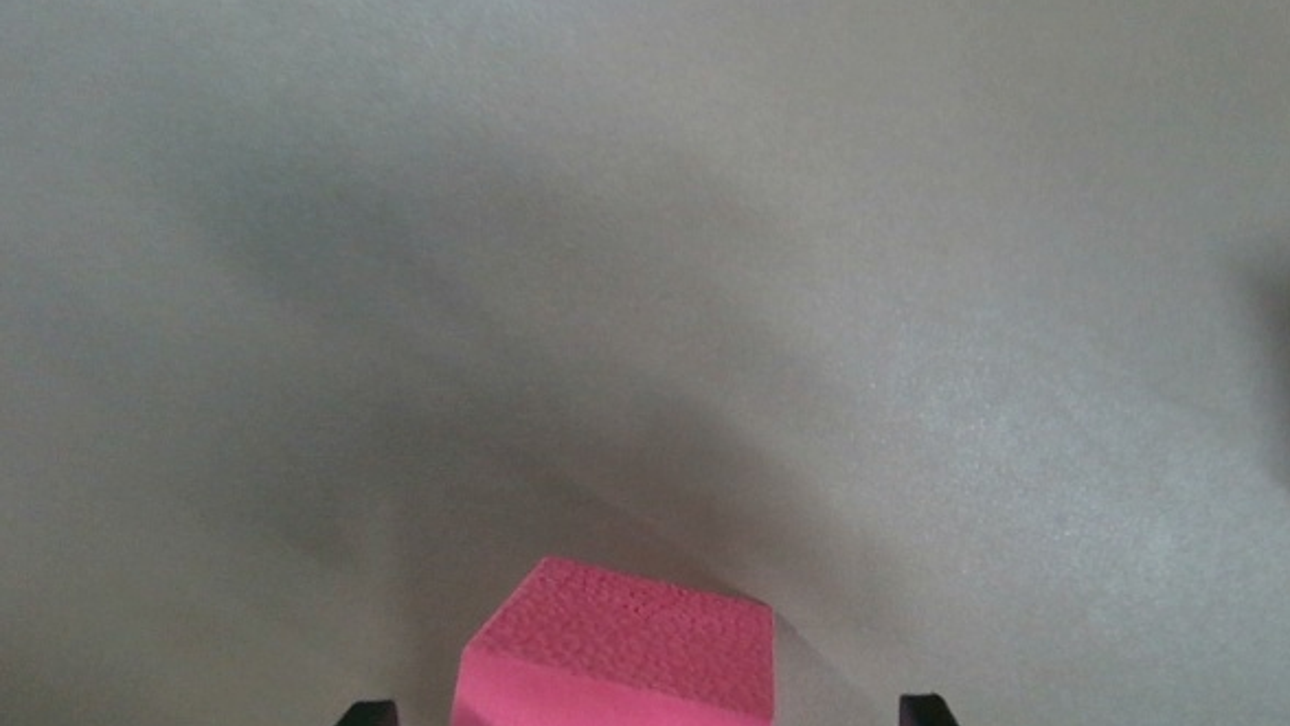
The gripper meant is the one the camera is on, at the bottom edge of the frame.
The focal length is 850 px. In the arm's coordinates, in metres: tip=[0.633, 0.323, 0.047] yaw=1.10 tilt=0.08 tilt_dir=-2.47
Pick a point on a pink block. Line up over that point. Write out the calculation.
Pink block: at (617, 696)
Spot straight below the gripper: (651, 707)
Offset right in the picture ≈ -0.006 m
Offset up in the picture ≈ 0.005 m
Picture right, in the arm's axes = (cos(yaw), sin(yaw)) = (cos(1.10), sin(1.10)) = (0.454, 0.891)
Picture up, in the arm's axes = (-sin(yaw), cos(yaw)) = (-0.891, 0.454)
Move = offset right × picture right + offset up × picture up = -0.006 × (0.454, 0.891) + 0.005 × (-0.891, 0.454) = (-0.007, -0.003) m
Target = tip + move = (0.633, 0.323) + (-0.007, -0.003) = (0.626, 0.320) m
Length of the move = √((-0.007)² + (-0.003)²) = 0.008 m
Already lined up (within 0.02 m)? 0.008 < 0.02, so yes
